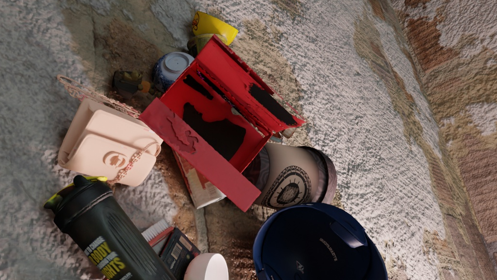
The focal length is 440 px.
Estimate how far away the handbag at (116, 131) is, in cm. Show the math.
Opposite edges: (57, 75), (139, 184)
Actual size ≈ 24.3 cm
Size in pixels = √((139 − 57)² + (184 − 75)²) = 136 px
Distance = focal length × actual size / size in pixels = 440 × 24.3 / 136 = 78.6 cm
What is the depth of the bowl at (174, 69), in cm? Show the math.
Opposite edges: (187, 53), (155, 88)
Actual size ≈ 10.0 cm
Size in pixels = √((187 − 155)² + (88 − 53)²) = 47 px
Distance = focal length × actual size / size in pixels = 440 × 10.0 / 47 = 93.6 cm
